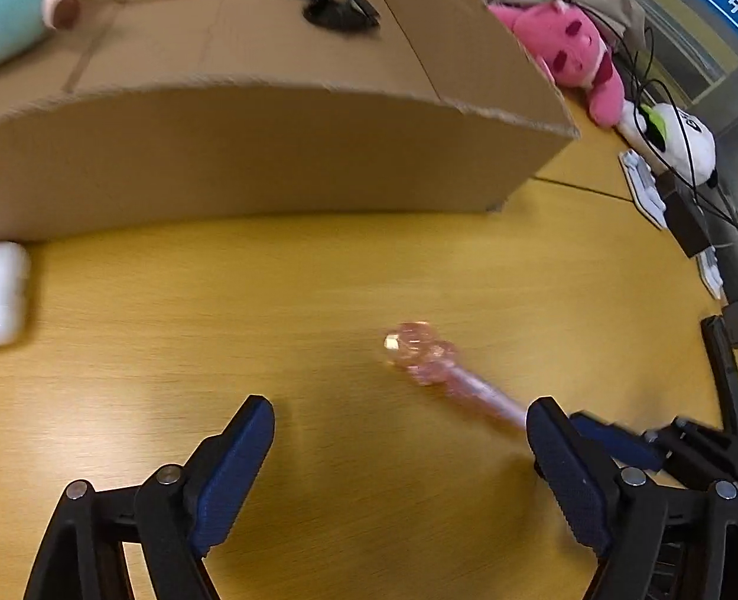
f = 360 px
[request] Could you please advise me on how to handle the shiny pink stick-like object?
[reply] Grip it gently by its narrow shaft and avoid squeezing or knocking the rounded end.
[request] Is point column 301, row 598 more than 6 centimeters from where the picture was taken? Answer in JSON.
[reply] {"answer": true}
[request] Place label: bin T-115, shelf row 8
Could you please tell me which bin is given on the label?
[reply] Bin T-115
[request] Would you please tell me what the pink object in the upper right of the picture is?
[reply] It looks like a pink plush toy.
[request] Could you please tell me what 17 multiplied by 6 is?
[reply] 102
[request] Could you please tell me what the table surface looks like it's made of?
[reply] Wood or wood-effect laminate
